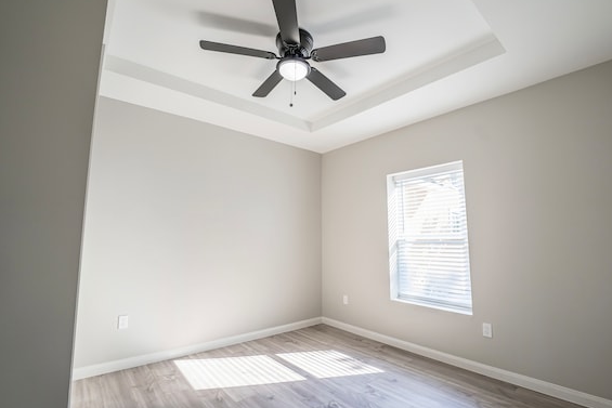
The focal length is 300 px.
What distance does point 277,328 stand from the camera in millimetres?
3885

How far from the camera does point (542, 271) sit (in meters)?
2.43

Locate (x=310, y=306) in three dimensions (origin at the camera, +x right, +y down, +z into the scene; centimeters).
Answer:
(7, 147, 430)

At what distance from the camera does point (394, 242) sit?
3634mm

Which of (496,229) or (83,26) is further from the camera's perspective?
(496,229)

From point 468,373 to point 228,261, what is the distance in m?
2.69

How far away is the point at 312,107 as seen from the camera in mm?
3388

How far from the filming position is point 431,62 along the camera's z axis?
2519 millimetres

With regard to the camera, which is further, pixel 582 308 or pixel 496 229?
pixel 496 229

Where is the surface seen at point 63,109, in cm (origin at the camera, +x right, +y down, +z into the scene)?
(-70, -27, 87)

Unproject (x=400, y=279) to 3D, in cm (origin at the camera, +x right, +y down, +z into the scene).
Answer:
(114, 91, 359)

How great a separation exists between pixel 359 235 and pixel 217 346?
215 cm

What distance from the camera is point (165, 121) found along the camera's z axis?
320 cm

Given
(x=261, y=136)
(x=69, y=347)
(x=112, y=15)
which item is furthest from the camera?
(x=261, y=136)

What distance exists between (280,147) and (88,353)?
3.03m

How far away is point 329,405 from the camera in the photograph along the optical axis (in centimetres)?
224

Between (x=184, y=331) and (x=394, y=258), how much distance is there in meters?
2.49

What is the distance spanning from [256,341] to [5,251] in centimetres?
320

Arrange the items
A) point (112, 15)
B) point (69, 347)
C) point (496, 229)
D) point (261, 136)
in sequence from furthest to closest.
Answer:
point (261, 136)
point (496, 229)
point (112, 15)
point (69, 347)

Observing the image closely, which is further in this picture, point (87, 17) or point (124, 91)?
point (124, 91)

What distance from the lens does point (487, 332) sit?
2.70 m

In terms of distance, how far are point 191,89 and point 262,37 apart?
99cm

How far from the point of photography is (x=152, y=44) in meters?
2.33
